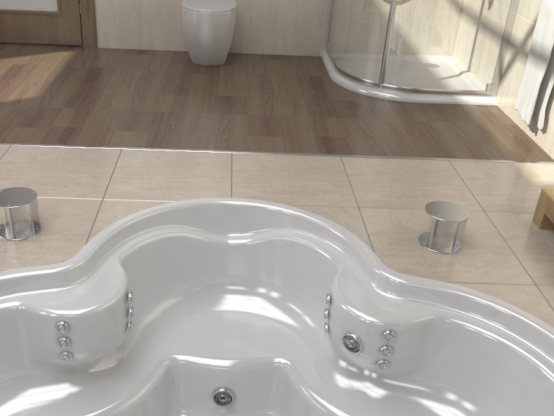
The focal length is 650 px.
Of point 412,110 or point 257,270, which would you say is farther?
point 412,110

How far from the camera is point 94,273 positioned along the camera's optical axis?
2132 millimetres

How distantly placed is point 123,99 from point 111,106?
0.40ft

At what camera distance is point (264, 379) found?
235 centimetres

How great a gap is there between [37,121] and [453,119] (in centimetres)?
216

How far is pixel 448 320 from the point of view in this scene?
207cm

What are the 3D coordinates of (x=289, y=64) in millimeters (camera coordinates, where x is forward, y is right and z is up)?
(4303, 82, 943)

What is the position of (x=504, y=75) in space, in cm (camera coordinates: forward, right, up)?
(371, 126, 74)

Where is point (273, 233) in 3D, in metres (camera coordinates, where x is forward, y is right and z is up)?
(2.50, -0.01, -0.10)

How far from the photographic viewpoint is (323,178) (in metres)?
2.79

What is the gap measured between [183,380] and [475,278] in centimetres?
108

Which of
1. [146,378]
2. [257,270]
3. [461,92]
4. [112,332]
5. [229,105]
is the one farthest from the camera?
[461,92]

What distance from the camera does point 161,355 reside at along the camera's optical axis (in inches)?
90.9

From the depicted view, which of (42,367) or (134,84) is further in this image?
(134,84)

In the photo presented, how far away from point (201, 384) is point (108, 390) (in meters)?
0.35

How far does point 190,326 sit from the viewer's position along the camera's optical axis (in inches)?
97.0

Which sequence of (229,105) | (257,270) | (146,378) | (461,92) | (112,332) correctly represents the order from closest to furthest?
1. (112,332)
2. (146,378)
3. (257,270)
4. (229,105)
5. (461,92)

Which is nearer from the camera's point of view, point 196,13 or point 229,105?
point 229,105

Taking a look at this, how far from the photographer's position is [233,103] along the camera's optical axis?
3563mm

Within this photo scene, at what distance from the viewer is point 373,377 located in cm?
221

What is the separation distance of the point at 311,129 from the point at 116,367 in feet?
5.28

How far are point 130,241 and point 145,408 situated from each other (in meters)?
0.58

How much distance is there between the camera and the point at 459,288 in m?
2.09
